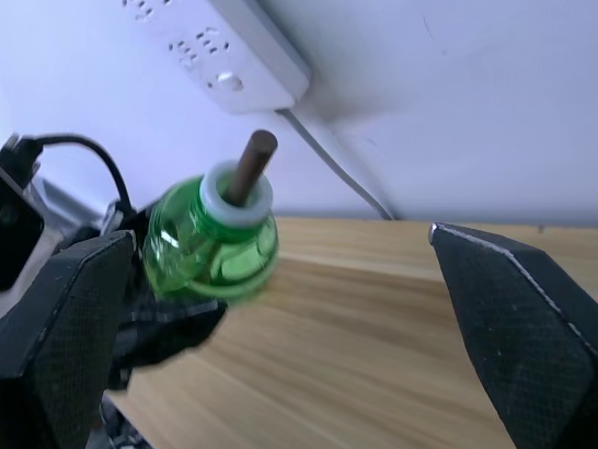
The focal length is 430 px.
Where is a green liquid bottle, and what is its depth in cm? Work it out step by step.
Position in the image: (209, 248)
Edge pixels: (149, 226), (276, 235)
Size in pixels = √((276 - 149)² + (235 - 226)²) = 127 px
Physical size ≈ 4.5 cm
Depth = focal length · physical size / size in pixels = 430 · 4.5 / 127 = 15.2 cm
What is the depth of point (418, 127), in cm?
32.7
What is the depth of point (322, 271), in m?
0.476
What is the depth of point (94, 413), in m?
0.078
